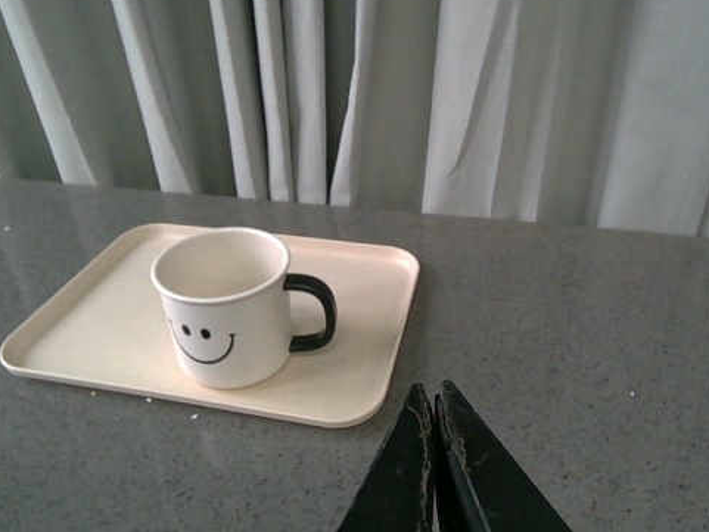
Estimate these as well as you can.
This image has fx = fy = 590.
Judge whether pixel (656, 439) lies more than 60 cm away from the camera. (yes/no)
No
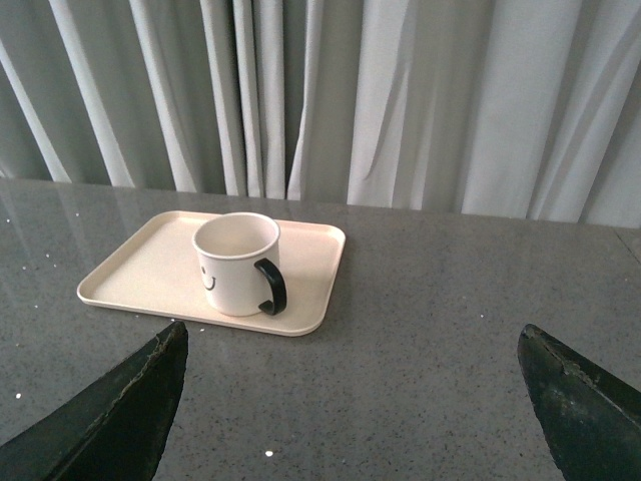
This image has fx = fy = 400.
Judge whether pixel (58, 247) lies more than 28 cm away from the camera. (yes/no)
Yes
